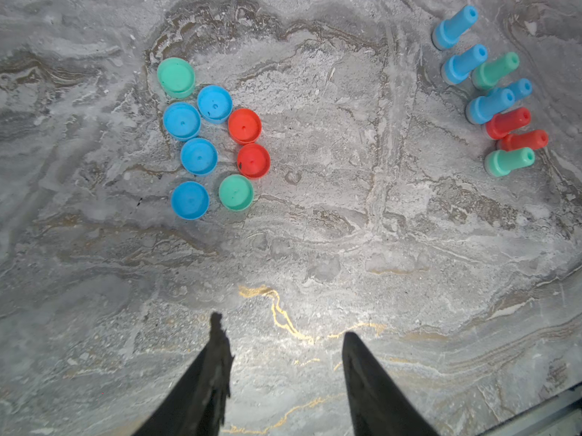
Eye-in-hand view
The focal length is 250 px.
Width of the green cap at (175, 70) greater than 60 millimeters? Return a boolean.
False
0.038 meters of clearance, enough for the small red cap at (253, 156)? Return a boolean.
True
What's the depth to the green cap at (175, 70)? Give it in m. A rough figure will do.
0.19 meters
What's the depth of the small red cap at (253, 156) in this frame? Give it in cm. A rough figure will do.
20 centimeters
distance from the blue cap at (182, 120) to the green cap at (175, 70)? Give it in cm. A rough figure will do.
4 centimeters
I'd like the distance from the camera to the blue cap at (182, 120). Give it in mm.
186 millimeters
